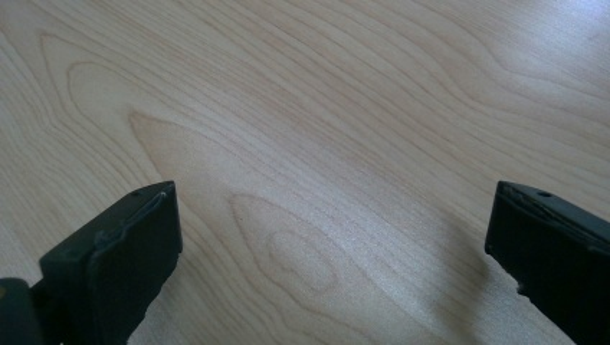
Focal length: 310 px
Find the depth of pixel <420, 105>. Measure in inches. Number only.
5.0
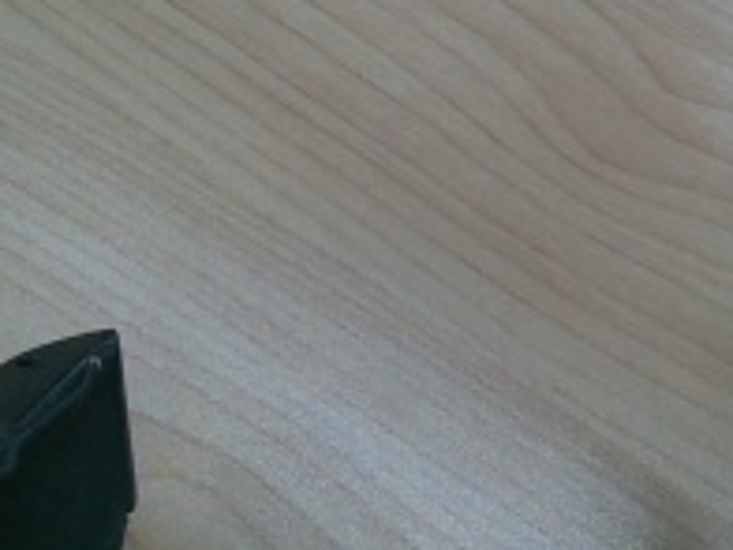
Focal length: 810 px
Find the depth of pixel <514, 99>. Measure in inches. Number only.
6.2
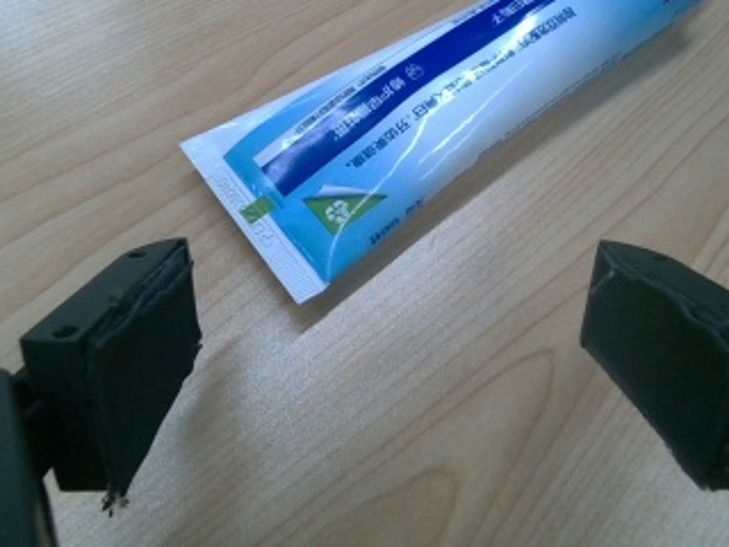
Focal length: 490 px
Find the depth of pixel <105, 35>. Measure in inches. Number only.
6.4
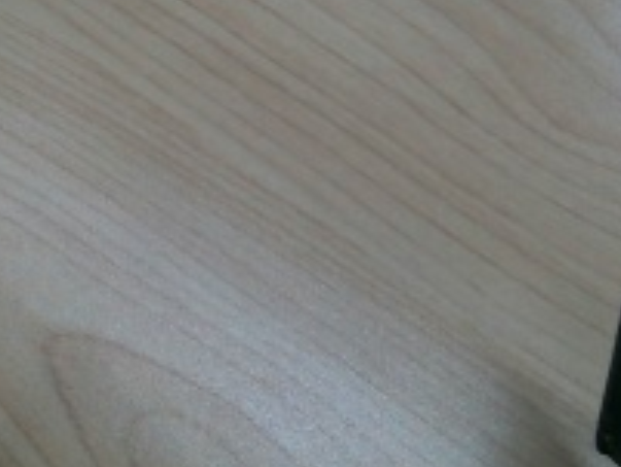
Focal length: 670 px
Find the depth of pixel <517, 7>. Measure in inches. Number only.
6.2
